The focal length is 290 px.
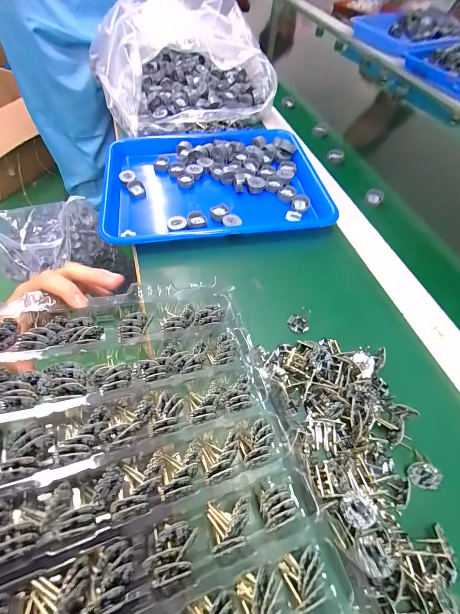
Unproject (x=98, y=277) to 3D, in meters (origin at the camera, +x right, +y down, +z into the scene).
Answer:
(-0.134, -0.031, 0.275)

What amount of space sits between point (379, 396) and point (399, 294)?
13.6cm

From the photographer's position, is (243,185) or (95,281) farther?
(243,185)

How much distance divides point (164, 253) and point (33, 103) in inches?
36.51

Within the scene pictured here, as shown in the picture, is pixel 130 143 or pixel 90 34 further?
pixel 90 34

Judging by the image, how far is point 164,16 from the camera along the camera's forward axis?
20.14 inches

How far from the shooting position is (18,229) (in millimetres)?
768

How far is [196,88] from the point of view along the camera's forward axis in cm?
55.7

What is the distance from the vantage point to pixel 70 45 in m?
0.651

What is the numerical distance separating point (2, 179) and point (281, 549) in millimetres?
1833

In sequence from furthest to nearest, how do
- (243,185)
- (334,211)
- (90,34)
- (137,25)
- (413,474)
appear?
1. (90,34)
2. (137,25)
3. (243,185)
4. (334,211)
5. (413,474)

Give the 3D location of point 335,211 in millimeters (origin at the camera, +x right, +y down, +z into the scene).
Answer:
(143, -135, 400)

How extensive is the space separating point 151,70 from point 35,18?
0.377 meters

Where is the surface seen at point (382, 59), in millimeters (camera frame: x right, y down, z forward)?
(425, -703, 787)

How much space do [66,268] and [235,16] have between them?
66.0 cm

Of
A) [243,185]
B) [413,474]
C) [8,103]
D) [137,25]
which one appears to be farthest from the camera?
[8,103]

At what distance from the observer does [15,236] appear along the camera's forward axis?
0.771m

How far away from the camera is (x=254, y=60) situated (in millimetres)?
538

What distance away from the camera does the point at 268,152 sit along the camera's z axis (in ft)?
1.590

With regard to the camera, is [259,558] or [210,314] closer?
[259,558]

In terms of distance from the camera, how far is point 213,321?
0.308 meters

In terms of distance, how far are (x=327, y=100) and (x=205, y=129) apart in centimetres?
143.1

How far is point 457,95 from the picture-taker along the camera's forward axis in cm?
66.4
